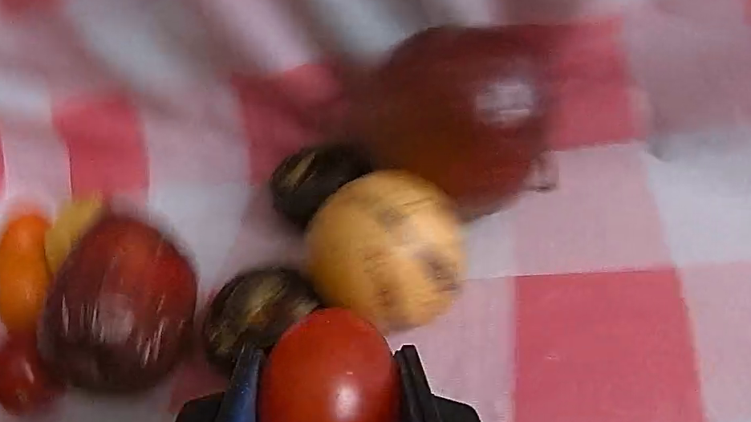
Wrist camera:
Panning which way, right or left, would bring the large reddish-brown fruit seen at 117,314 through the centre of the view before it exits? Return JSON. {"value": "left"}
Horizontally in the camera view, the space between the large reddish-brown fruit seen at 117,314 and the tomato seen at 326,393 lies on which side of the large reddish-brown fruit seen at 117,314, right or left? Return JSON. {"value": "right"}
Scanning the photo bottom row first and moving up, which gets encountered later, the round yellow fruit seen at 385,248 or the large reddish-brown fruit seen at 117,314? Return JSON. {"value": "the round yellow fruit"}
